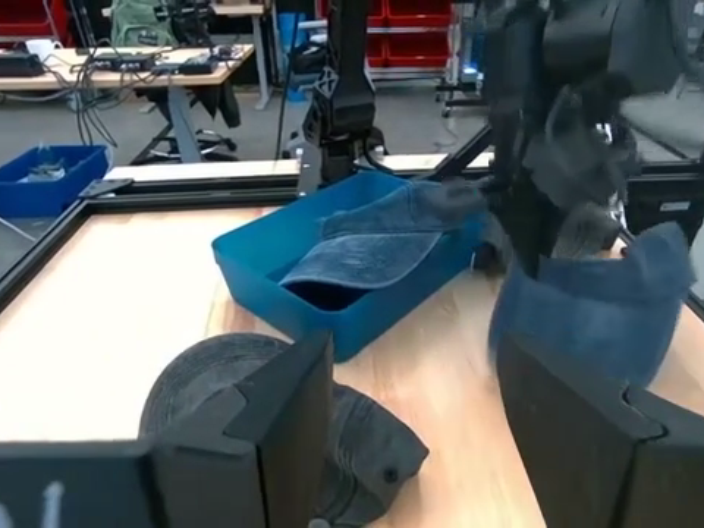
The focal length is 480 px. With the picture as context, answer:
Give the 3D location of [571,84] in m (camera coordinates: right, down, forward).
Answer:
(0.143, -0.117, 0.303)

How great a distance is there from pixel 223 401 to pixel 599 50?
0.296m

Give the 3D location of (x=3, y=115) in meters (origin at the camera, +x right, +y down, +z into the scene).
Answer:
(-2.846, -1.219, 4.004)

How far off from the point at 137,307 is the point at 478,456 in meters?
0.378

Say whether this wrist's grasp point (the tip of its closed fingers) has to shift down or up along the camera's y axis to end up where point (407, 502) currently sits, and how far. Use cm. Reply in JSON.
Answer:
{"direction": "down", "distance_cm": 14.2}

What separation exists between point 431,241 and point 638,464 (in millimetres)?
426

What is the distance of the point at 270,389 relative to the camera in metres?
0.075

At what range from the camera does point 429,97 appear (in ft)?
13.452

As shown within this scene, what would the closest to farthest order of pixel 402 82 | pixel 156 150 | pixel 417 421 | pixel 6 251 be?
pixel 417 421
pixel 6 251
pixel 156 150
pixel 402 82

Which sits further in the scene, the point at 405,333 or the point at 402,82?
the point at 402,82

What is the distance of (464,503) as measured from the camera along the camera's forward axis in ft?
1.037

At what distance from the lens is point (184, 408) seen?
0.354 meters

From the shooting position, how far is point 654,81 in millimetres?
277

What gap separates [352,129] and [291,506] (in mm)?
616

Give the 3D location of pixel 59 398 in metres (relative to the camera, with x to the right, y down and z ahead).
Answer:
(-0.249, 0.114, 0.413)

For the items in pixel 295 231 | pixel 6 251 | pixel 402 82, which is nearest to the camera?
pixel 295 231

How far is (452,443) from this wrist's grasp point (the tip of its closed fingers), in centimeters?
28.0

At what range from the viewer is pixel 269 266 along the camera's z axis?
55.0cm

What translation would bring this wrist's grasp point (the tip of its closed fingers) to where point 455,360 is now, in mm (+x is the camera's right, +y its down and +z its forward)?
(79, 67, 320)

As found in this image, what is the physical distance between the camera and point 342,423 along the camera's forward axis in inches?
12.28

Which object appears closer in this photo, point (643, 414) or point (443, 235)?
point (643, 414)

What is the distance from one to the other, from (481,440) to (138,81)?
190.0 centimetres

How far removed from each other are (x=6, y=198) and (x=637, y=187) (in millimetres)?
2894

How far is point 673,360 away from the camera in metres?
0.415

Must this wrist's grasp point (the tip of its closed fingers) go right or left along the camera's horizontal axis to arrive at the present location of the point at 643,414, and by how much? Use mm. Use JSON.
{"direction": "right", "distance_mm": 24}

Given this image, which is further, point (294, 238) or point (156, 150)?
point (156, 150)

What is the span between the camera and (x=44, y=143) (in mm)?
3397
